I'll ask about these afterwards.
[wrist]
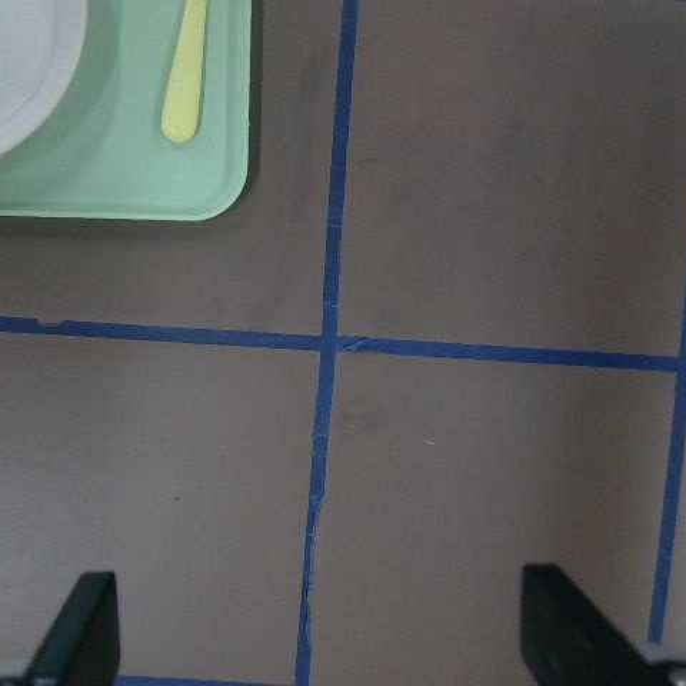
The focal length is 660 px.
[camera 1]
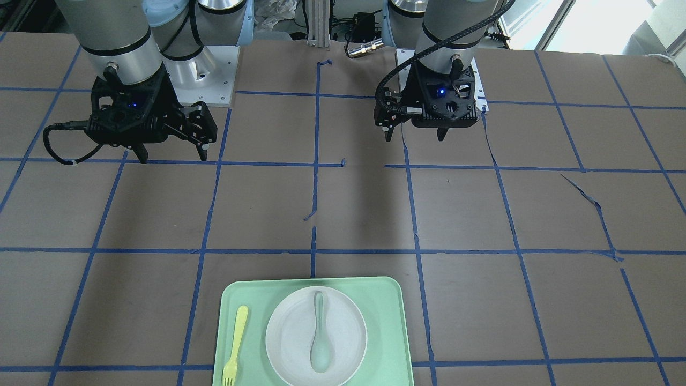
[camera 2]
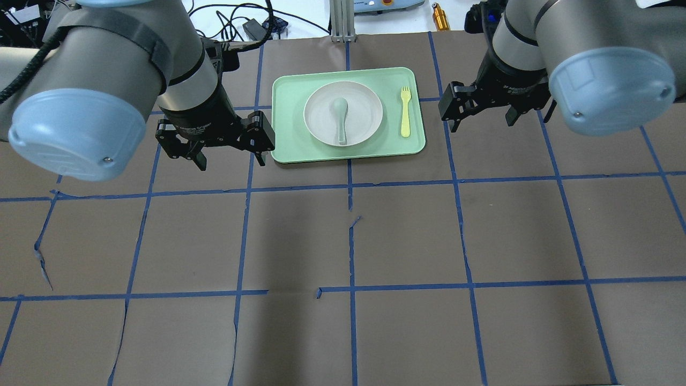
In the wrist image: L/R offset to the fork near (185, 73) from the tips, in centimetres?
left by 6.5 centimeters
